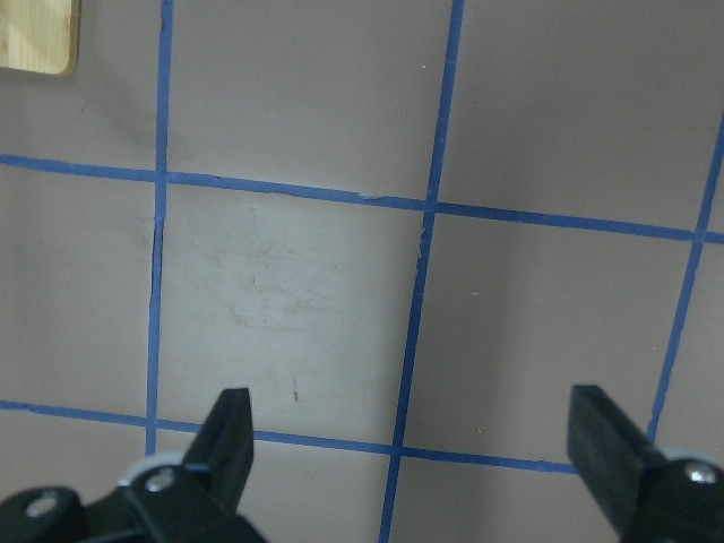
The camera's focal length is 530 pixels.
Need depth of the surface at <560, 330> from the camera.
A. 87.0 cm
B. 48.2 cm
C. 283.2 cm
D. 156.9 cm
B
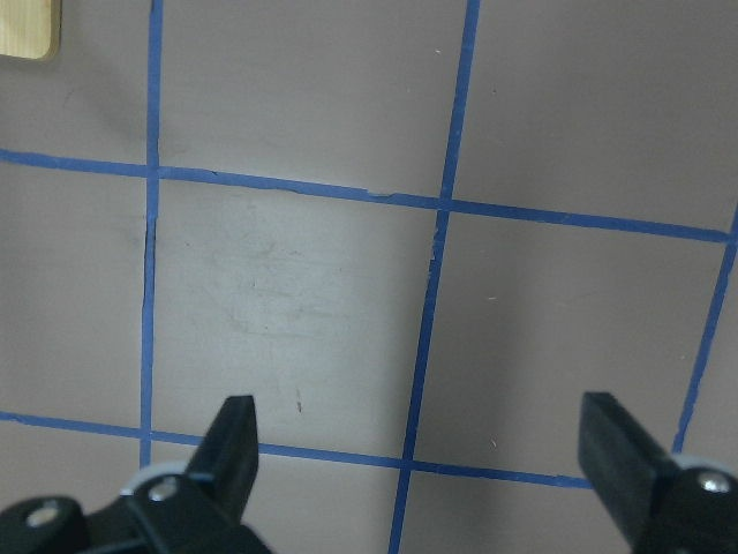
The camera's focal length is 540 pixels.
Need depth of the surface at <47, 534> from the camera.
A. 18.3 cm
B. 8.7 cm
B
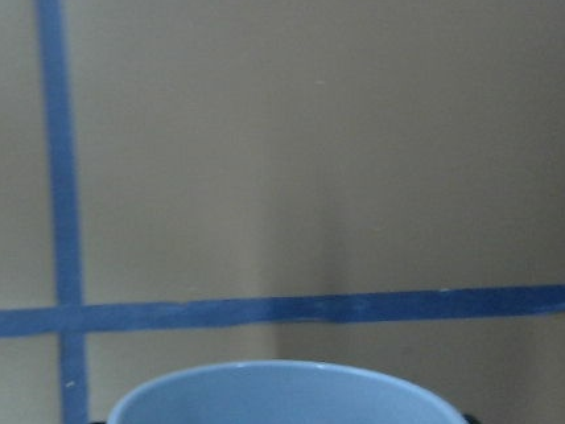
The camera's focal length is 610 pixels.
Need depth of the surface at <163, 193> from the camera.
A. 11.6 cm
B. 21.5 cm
B
